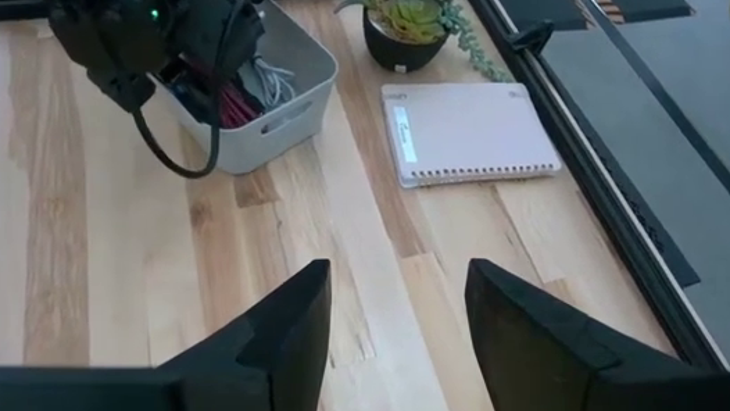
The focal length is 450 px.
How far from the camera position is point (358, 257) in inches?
16.82

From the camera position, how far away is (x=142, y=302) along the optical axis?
377mm

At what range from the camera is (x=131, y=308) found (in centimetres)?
37.4

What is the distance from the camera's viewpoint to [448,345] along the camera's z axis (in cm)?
39.9

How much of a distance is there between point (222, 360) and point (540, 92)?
578 mm

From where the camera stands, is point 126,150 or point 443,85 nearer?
point 126,150

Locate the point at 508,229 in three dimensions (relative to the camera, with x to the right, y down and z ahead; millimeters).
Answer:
(148, 25, 467)

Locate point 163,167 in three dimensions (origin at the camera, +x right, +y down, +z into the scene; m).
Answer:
(-0.202, -0.038, 0.444)

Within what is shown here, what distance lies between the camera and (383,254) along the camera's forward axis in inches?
17.03

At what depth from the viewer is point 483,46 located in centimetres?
60.9

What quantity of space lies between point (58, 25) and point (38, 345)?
0.24 metres

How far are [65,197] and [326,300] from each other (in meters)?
0.41

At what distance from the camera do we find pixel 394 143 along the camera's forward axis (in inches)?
19.22

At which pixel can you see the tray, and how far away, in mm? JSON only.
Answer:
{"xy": [271, 143], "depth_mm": 436}

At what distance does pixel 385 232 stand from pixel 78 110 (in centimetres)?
34.5

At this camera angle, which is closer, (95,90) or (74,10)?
(74,10)

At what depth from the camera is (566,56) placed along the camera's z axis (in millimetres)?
2096

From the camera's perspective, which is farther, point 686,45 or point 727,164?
point 686,45
